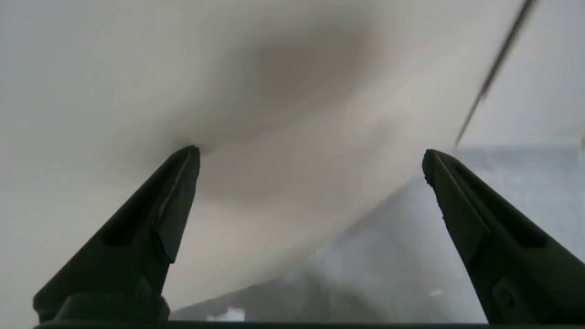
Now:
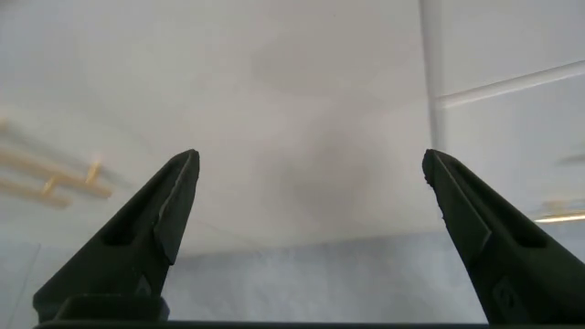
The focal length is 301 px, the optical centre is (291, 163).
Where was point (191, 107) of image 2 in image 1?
out of view
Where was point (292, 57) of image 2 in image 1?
out of view
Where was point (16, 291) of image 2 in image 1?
out of view
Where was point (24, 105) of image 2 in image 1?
out of view
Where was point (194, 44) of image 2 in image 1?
out of view
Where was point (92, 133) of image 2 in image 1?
out of view
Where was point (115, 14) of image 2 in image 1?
out of view
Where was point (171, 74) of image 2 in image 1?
out of view
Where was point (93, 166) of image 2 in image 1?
out of view
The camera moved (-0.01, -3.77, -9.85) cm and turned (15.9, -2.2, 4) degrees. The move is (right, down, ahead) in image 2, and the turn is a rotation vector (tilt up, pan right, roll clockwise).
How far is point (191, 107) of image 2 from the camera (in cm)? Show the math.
In image 1: out of view, so can't triangulate
Depth by eye ≈ 24.6 cm
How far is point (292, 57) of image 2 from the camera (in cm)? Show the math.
In image 1: out of view, so can't triangulate
Depth by eye ≈ 20.3 cm
